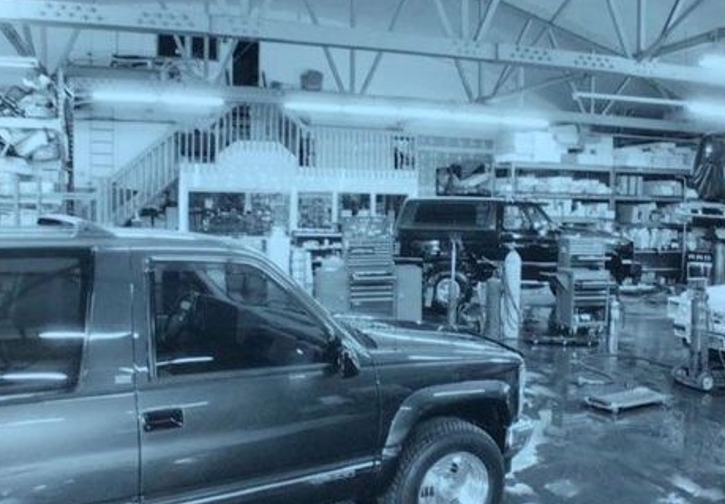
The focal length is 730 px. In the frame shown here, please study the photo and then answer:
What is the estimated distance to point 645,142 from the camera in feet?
72.7

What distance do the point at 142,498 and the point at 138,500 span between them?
2 cm

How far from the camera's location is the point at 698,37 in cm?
1108

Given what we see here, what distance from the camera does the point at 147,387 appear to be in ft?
10.6

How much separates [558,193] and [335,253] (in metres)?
6.11

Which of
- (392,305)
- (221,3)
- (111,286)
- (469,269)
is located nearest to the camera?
(111,286)

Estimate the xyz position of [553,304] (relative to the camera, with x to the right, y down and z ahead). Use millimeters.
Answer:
(3420, 932, 12929)

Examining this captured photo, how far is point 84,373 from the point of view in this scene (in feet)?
10.2

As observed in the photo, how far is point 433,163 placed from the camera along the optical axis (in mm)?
21020

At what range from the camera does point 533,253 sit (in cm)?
1483

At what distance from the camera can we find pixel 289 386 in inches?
141

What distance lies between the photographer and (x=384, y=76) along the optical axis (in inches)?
858

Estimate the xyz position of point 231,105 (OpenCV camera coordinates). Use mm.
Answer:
(-3274, -3686, 18839)

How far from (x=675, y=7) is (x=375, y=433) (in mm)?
8847

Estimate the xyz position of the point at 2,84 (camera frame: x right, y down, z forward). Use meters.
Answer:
(-8.74, -4.06, 18.58)

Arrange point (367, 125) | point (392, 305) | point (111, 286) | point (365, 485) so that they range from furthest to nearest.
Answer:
point (367, 125) → point (392, 305) → point (365, 485) → point (111, 286)

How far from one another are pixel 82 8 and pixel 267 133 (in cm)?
1125

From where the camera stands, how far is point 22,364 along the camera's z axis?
10.1ft

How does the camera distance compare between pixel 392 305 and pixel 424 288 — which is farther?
pixel 424 288

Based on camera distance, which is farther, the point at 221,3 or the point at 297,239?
the point at 297,239

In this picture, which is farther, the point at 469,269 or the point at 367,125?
the point at 367,125

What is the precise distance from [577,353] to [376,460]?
7.22 meters

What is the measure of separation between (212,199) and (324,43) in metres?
9.45
